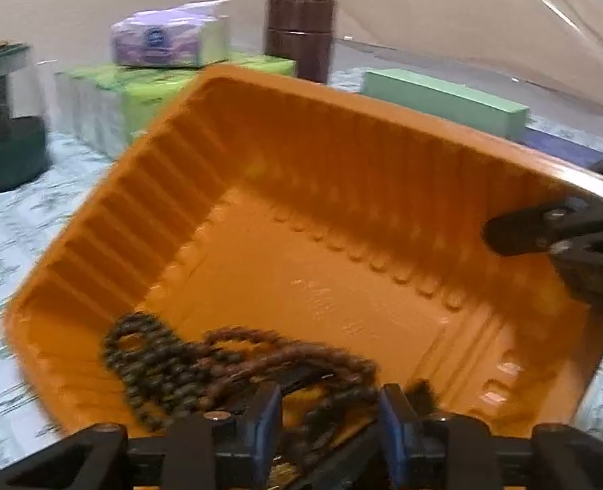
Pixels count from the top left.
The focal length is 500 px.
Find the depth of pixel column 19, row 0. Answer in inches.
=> 42.5 inches
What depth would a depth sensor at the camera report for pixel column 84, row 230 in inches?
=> 10.8 inches
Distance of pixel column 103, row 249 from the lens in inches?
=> 11.1 inches
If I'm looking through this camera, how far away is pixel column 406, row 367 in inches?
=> 8.7 inches
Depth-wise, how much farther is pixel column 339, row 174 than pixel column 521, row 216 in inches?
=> 2.8 inches
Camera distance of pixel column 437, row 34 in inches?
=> 54.1 inches
